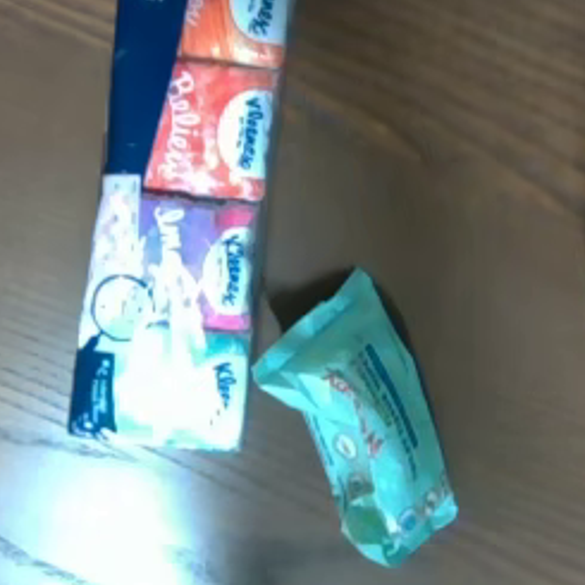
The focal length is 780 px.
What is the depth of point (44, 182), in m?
0.379
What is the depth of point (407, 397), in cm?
34.8
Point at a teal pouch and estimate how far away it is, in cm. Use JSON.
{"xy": [337, 368], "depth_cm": 33.1}
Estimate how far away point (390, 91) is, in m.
0.380
